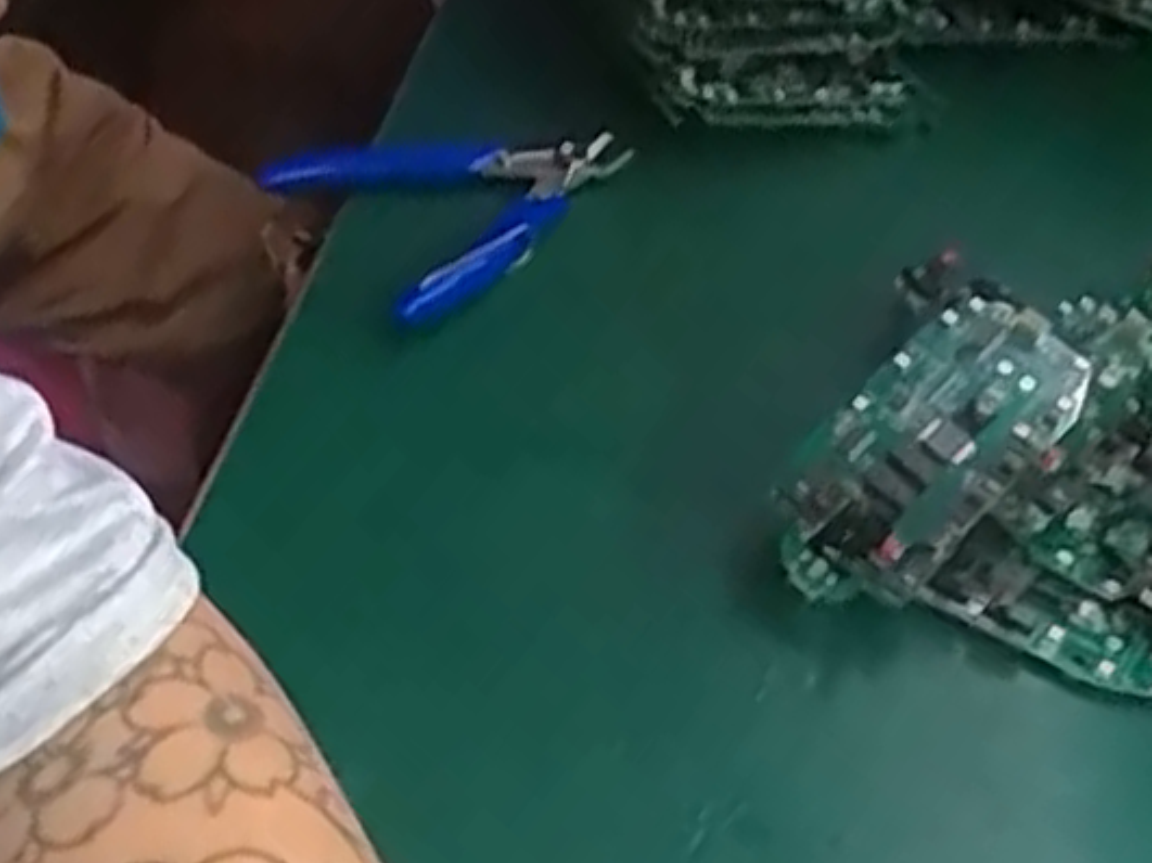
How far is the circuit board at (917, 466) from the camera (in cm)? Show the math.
Endpoints: (1048, 320), (797, 591)
Physical size ≈ 9.6 cm
Size in pixels = √((1048 − 797)² + (591 − 320)²) = 369 px
Focal length ≈ 1510 px
Distance from the camera = focal length × physical size / size in pixels = 1510 × 9.6 / 369 = 39.3 cm
